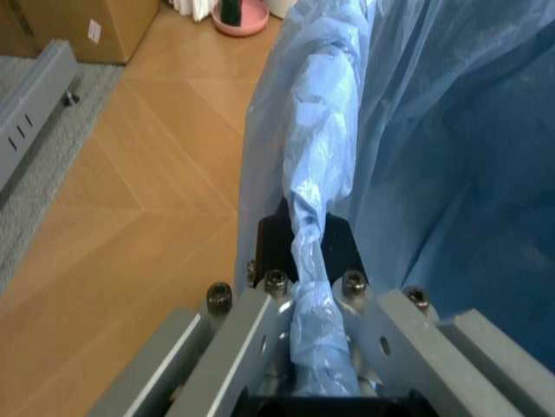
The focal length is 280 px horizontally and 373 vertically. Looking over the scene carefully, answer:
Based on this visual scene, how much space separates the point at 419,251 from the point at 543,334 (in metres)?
0.08

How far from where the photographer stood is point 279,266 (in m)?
0.10

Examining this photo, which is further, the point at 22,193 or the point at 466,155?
the point at 22,193

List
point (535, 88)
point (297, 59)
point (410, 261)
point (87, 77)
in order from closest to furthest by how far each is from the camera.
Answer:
point (297, 59), point (535, 88), point (410, 261), point (87, 77)

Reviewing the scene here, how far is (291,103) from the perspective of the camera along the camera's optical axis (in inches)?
4.16

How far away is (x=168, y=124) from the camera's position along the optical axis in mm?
756

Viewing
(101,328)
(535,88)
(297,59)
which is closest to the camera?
(297,59)

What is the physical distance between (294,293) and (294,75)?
0.236 ft

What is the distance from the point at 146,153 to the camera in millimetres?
699

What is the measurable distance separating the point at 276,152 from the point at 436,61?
0.12 metres

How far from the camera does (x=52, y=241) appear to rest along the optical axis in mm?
559

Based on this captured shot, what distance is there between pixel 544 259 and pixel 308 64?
0.646 ft

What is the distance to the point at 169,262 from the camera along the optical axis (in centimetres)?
54.7

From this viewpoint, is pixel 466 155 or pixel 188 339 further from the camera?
pixel 466 155

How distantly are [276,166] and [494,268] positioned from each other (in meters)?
0.19

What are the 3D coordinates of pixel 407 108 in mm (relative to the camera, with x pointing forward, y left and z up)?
(189, -91, 52)

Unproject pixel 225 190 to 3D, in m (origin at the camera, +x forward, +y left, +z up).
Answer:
(0.647, 0.111, 0.033)

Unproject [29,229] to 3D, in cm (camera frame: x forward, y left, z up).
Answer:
(56.9, 50.1, -3.1)

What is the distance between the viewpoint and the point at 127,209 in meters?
0.61

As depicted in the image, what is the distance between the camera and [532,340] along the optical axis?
18.7 cm

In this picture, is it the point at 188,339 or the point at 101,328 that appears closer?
the point at 188,339

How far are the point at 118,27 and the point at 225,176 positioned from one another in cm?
53.3

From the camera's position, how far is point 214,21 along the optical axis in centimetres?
102.0
